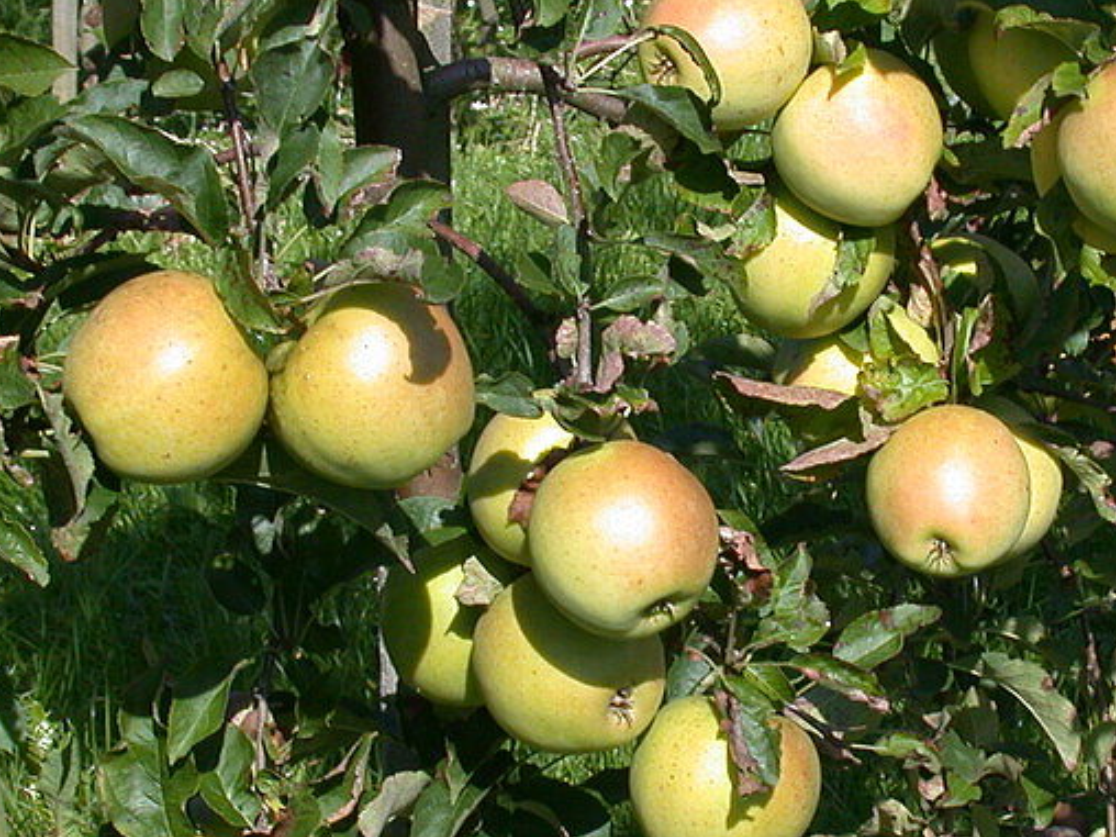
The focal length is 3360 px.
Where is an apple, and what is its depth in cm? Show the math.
Location: (165, 378)
Opposite edges: (124, 286), (207, 473)
Span in the image = √((207 - 124)² + (473 - 286)²) = 205 px
True span ≈ 7.3 cm
Distance from the camera = focal length · true span / span in the image = 3360 · 7.3 / 205 = 119.6 cm
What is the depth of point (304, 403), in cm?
119.8
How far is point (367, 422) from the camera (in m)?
1.192
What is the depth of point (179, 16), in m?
1.246
